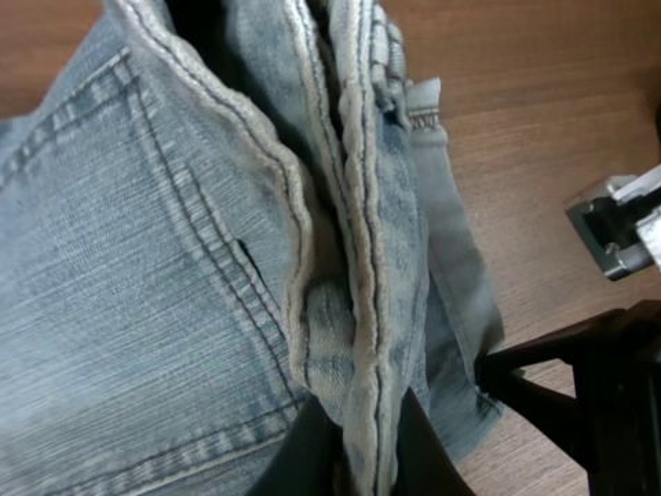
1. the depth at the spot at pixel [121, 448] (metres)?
Approximately 0.187 metres.
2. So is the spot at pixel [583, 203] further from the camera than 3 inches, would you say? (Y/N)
Y.
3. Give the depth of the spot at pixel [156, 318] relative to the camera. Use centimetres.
Approximately 18.8 centimetres.
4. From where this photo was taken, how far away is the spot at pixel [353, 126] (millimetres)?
Approximately 77 millimetres.
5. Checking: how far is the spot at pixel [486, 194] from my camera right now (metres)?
Approximately 0.271 metres.
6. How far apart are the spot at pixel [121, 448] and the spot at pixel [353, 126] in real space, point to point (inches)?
Approximately 6.9 inches.
